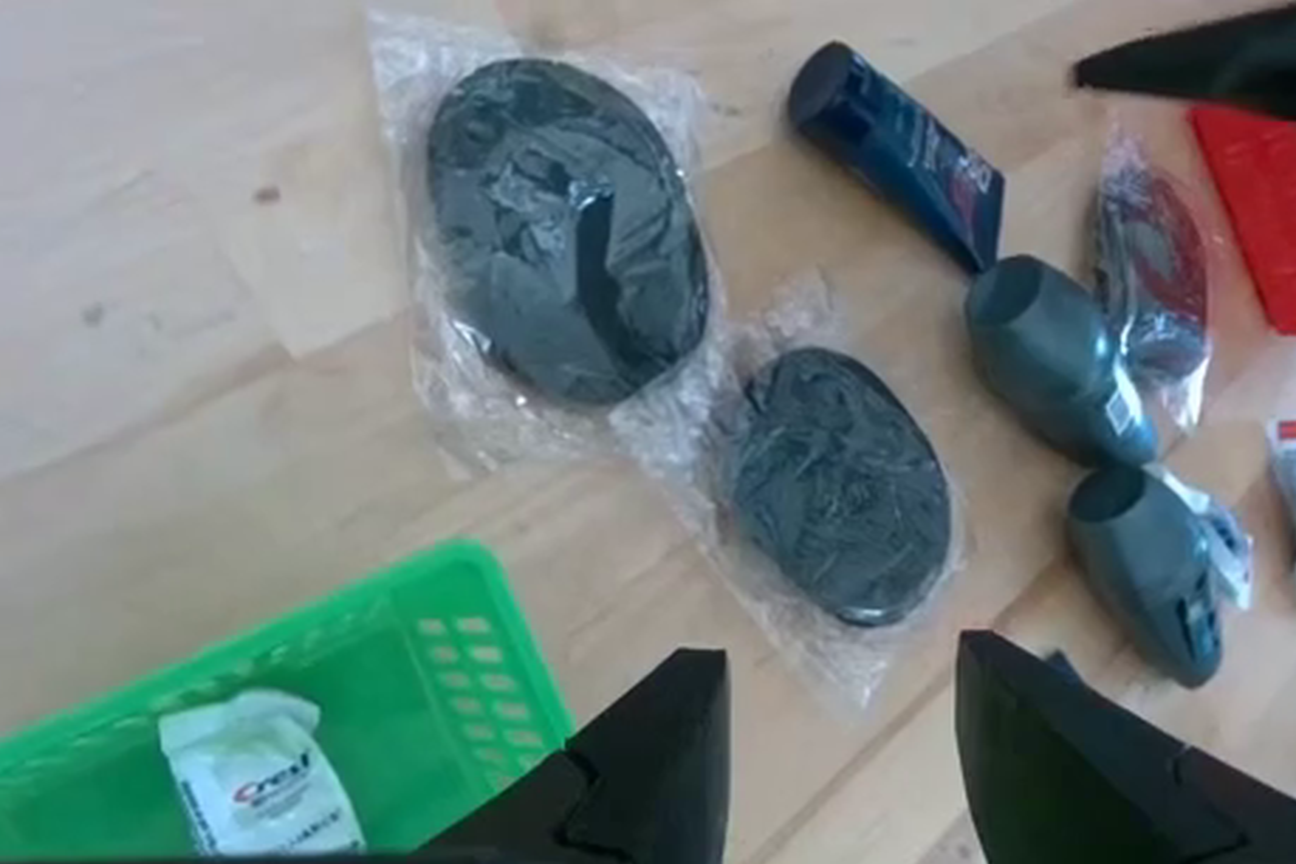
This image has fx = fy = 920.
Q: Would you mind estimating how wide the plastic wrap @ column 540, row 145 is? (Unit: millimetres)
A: 82
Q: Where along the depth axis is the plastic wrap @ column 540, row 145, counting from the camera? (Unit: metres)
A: 0.251
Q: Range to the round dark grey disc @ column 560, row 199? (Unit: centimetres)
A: 25.2
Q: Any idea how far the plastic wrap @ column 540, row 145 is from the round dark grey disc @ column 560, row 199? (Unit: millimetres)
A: 16
